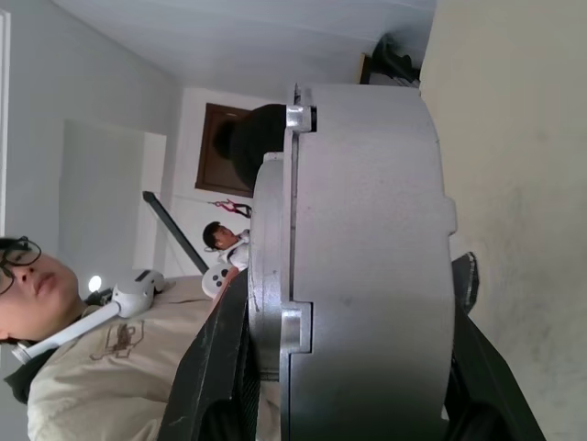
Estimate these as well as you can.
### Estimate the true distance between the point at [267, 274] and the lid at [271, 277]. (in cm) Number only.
0.1

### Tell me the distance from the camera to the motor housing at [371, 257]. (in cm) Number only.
6.1

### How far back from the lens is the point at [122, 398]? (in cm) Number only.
66.3

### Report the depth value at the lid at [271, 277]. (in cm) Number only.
7.1

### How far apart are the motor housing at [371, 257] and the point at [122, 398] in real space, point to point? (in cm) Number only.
75.6

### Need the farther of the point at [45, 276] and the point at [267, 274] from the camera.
point at [45, 276]

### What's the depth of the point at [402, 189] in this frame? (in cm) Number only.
6.4

